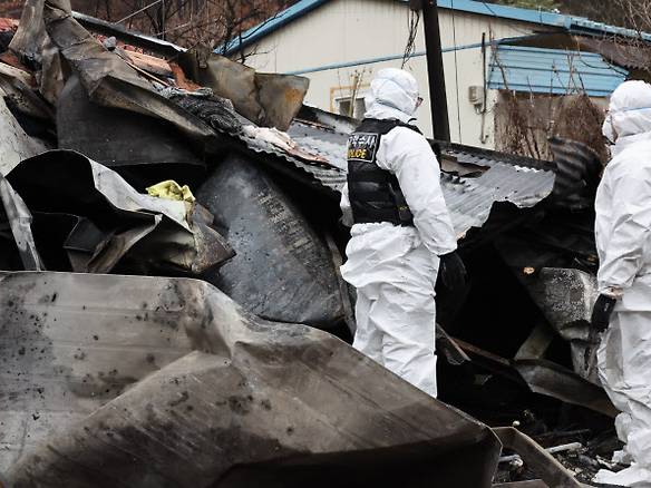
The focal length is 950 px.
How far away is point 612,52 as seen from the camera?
15.3 meters

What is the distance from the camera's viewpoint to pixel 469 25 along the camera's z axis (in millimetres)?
16454

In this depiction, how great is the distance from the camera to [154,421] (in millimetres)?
2090

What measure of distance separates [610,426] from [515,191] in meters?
1.54

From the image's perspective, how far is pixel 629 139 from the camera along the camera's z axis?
494 centimetres

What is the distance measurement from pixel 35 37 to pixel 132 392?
199 inches

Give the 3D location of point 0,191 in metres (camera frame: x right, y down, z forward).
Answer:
(-1.36, -0.22, 4.00)

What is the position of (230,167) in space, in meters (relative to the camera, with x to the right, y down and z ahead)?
(-0.56, -0.45, 5.66)

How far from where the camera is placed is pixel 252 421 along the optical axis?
205cm

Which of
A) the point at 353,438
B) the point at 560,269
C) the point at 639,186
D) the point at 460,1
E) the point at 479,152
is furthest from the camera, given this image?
the point at 460,1

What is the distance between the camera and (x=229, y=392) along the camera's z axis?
207 centimetres

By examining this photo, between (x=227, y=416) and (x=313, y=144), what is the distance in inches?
204

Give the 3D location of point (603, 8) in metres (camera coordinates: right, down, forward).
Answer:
(7.24, -6.14, 24.82)

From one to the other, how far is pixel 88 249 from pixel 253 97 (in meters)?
2.92

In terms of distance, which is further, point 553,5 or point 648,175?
point 553,5

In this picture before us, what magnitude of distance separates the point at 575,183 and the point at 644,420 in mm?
1612

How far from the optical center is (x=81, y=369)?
226cm

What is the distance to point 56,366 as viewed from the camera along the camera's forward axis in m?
2.29

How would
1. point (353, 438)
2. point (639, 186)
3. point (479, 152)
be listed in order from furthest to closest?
point (479, 152) → point (639, 186) → point (353, 438)

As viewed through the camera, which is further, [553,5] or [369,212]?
[553,5]

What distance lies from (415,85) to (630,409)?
1.98 meters

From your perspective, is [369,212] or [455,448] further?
[369,212]

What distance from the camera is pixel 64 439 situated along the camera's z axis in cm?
216
